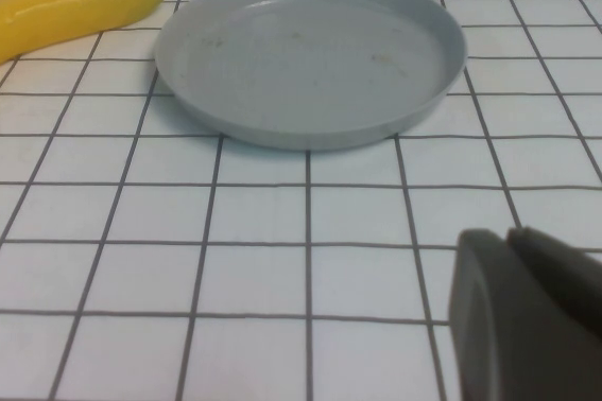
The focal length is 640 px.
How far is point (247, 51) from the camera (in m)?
0.429
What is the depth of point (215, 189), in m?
0.336
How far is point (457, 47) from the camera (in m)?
0.402
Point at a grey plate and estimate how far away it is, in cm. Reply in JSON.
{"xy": [310, 50], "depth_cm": 42.8}
